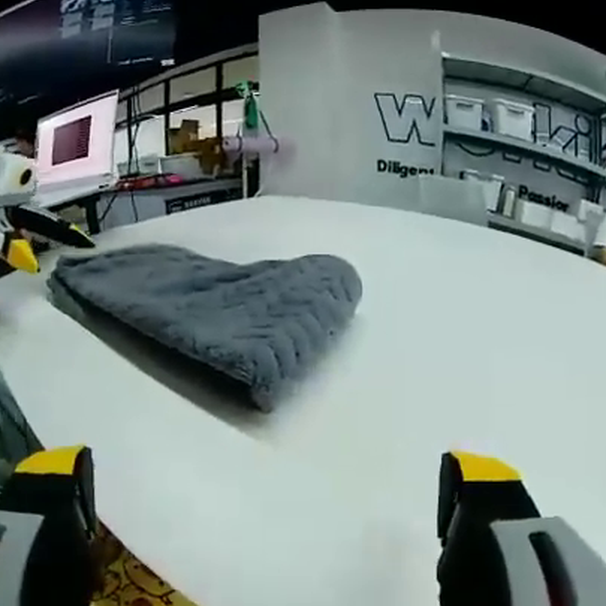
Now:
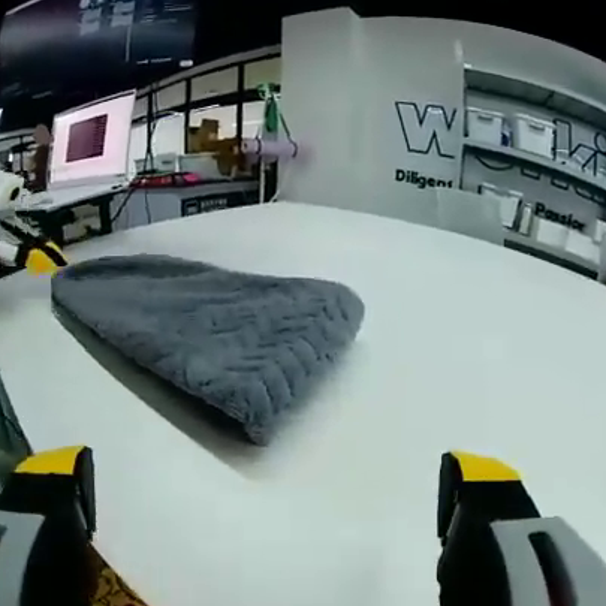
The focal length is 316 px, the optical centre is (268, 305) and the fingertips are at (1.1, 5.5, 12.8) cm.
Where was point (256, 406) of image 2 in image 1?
[264, 368]
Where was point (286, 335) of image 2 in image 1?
[294, 308]
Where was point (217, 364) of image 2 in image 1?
[225, 333]
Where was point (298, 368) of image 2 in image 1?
[304, 339]
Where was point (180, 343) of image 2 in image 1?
[186, 315]
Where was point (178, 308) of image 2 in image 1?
[183, 287]
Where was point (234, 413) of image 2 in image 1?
[241, 376]
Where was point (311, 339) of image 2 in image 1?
[317, 312]
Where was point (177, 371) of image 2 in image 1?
[183, 338]
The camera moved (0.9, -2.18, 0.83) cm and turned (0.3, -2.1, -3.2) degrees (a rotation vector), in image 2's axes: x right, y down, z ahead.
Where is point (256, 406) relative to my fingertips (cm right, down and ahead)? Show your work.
In image 1: (264, 368)
Lens distortion: too large to triangulate
Estimated depth ≈ 18.0 cm
Right of the camera = (x - centre x) × depth / focal length = (256 - 268) × 18.0 / 316 = -0.7 cm
Down from the camera = (y - centre y) × depth / focal length = (406 - 305) × 18.0 / 316 = 5.8 cm
From the fingertips = (right, down, depth) - fingertips = (-0.7, 5.8, 18.0) - (1.1, 5.5, 12.8) = (-1.8, 0.3, 5.2) cm
Between the fingers? no
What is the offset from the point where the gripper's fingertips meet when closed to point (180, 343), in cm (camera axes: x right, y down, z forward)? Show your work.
In image 1: (186, 315)
Lens distortion: small
Without the rotation = (186, 315) rotated by (-0.3, 2.1, 3.2) degrees = (198, 312)
Disparity in y = 312 - 343 = -31 px
Pixels from centre = 312 - 305 = 7 px
Depth = (focal length × move down - pixels from centre × move ahead) / disparity = (316 × (-2.18) - 7 × 0.83) / (-31) = (-688.88 - 5.81) / (-31) = -694.69 / (-31) = 22.4 cm
Right of the camera ≈ -6.5 cm
Down from the camera ≈ 2.7 cm
From the fingertips = (right, down, depth) - fingertips = (-6.5, 2.7, 22.4) - (1.1, 5.5, 12.8) = (-7.6, -2.8, 9.6) cm
Between the fingers? no
